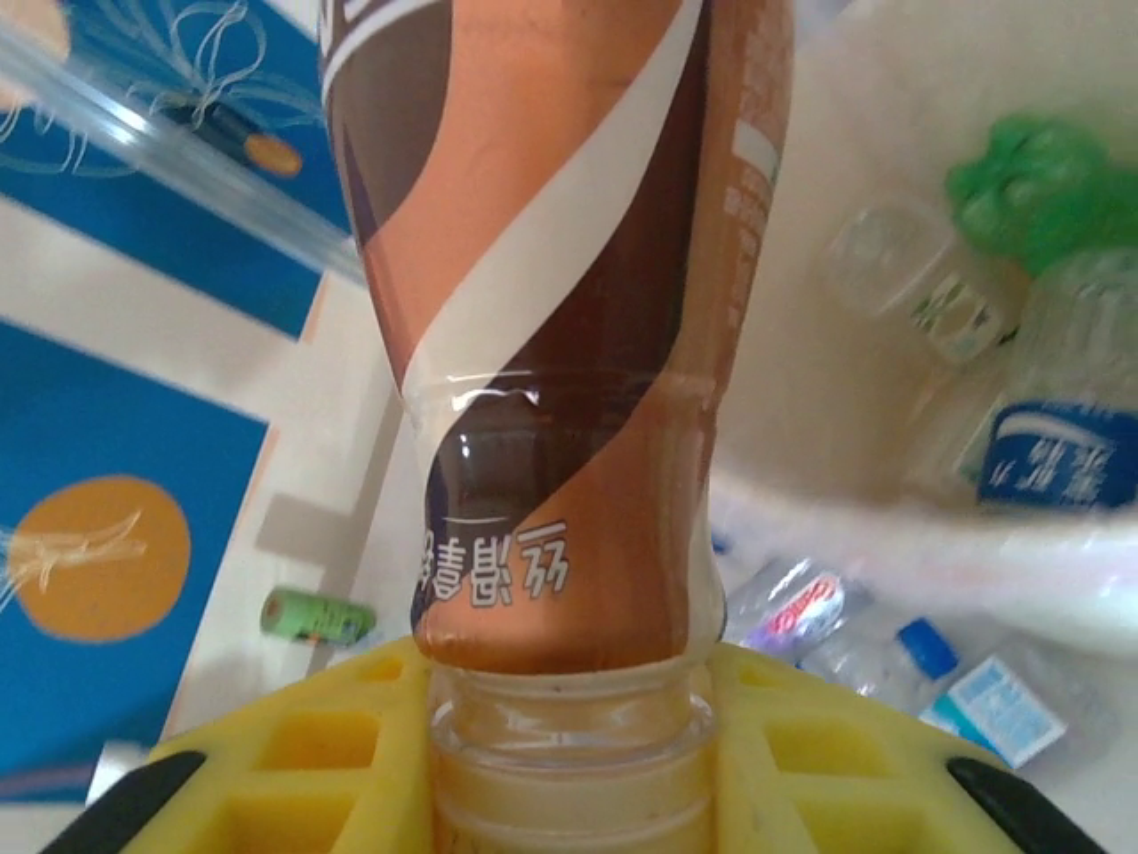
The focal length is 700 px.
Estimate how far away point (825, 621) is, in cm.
40.4
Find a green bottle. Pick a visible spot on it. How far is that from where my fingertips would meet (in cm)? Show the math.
Where the fingertips would meet: at (575, 677), depth ≈ 9.4 cm
Green bottle: at (1044, 196), depth ≈ 30.3 cm
Forward = object depth - fingertip depth = 30.3 - 9.4 = 20.9 cm
Right of the fingertips ≈ 20.8 cm
Down from the fingertips ≈ -13.5 cm
Distance = sqrt(forward^2 + right^2 + down^2) = sqrt(20.9^2 + 20.8^2 + (-13.5)^2) = 32.4 cm
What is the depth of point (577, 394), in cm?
6.4
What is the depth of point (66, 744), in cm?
65.2
